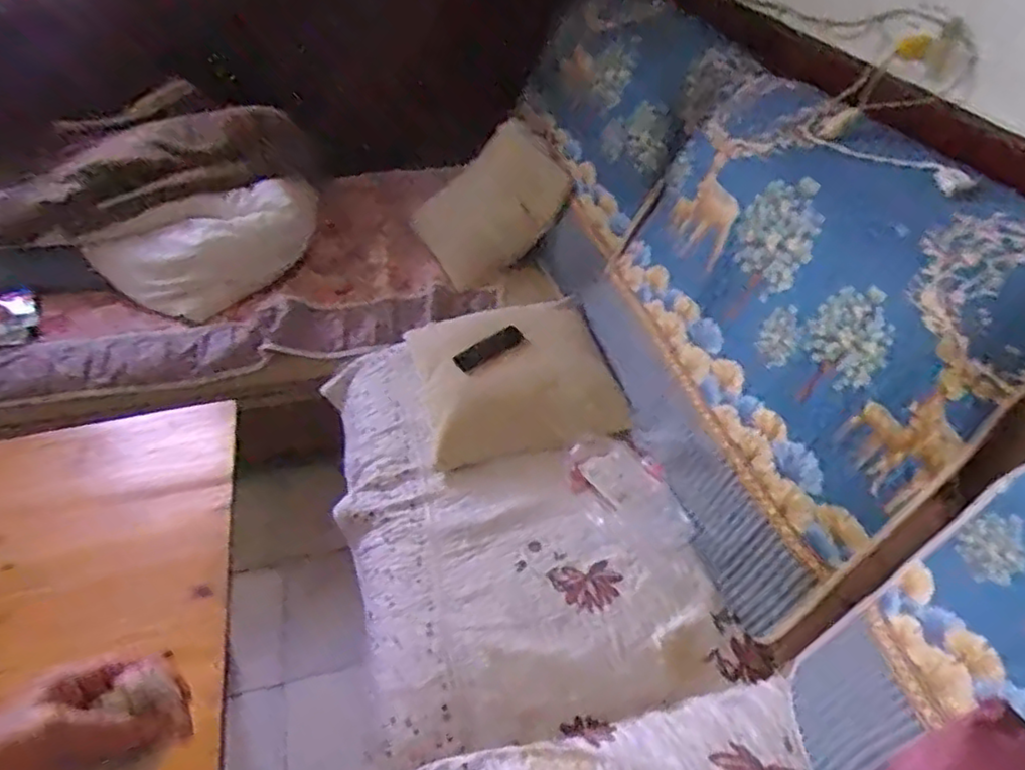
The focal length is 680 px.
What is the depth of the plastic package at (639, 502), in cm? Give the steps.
Edges: (588, 442), (662, 551)
Actual size: about 23.0 cm
Size in pixels = sqrt((662 - 588)^2 + (551 - 442)^2) = 132 px
Depth = focal length * actual size / size in pixels = 680 * 23.0 / 132 = 118.5 cm
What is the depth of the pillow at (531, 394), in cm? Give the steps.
Edges: (424, 405), (607, 364)
Actual size: about 37.5 cm
Size in pixels = sqrt((607 - 424)^2 + (405 - 364)^2) = 188 px
Depth = focal length * actual size / size in pixels = 680 * 37.5 / 188 = 135.6 cm
